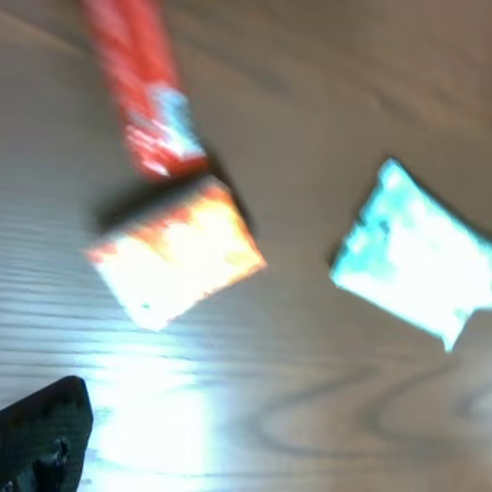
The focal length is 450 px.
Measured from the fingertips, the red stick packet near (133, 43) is 19 cm away.
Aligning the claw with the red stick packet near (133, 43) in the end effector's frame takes 8 cm left and 7 cm up.
